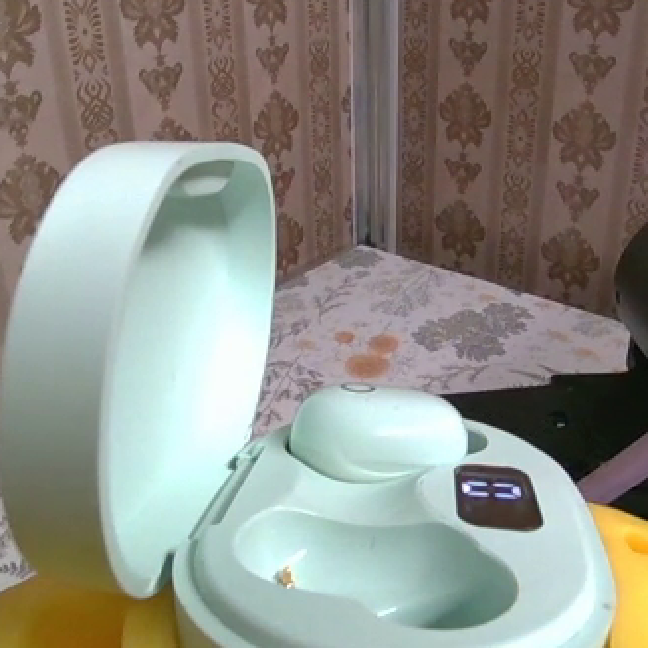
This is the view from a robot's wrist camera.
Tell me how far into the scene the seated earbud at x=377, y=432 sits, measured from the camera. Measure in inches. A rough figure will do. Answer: 3
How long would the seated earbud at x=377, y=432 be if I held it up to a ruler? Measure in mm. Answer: 21
